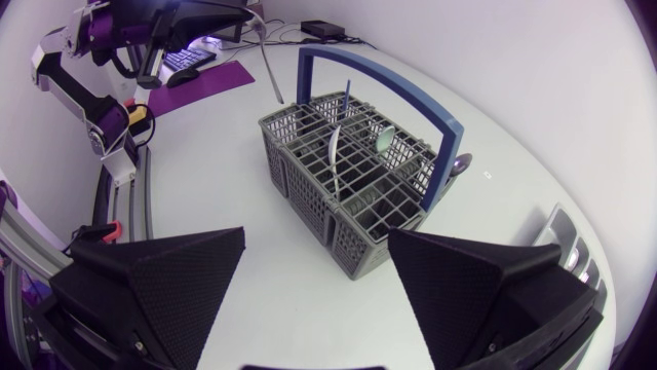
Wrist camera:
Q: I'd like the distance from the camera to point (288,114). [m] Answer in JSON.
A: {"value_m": 0.308}
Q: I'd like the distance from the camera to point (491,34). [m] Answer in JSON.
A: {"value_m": 0.446}
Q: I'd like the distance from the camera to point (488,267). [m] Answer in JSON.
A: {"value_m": 0.041}
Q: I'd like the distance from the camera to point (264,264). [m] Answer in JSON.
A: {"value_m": 0.285}
